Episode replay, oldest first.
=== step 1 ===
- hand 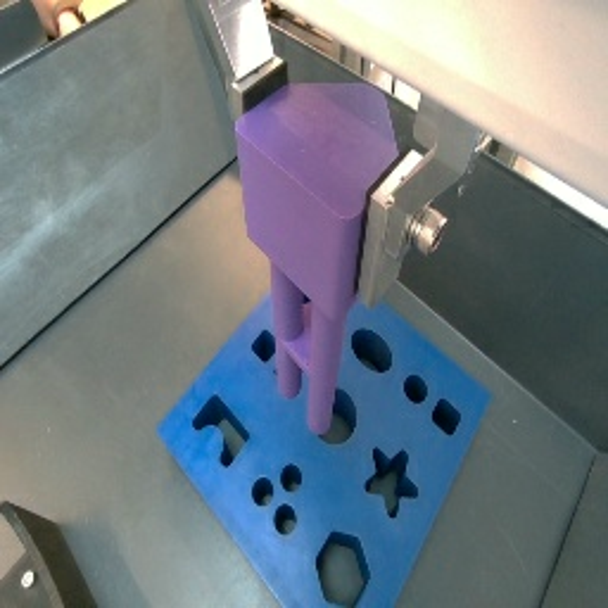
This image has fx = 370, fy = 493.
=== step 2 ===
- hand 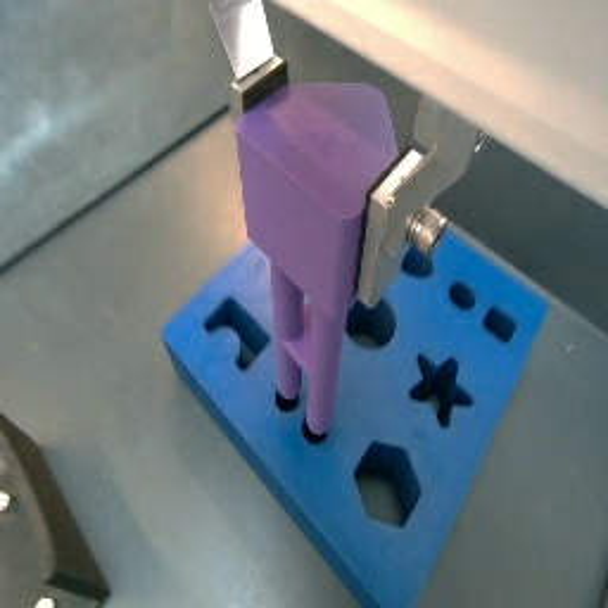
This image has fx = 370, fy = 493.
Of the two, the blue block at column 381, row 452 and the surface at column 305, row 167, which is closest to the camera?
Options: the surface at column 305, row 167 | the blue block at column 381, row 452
the surface at column 305, row 167
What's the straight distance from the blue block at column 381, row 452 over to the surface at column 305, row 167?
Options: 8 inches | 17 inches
8 inches
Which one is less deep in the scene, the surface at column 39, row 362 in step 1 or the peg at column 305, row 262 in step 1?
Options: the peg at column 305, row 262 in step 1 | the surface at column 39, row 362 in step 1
the peg at column 305, row 262 in step 1
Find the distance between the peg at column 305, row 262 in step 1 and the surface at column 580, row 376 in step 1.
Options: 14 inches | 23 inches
14 inches
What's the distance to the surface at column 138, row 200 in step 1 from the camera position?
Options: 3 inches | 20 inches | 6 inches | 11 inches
20 inches
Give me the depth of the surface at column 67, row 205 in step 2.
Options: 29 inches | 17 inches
17 inches
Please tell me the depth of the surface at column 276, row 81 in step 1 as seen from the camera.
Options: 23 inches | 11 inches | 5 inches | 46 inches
5 inches
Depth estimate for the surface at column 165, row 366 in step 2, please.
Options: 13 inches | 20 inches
13 inches
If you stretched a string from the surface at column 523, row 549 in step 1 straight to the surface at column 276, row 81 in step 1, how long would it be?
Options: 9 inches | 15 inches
15 inches
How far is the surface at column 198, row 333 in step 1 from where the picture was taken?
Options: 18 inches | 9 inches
18 inches
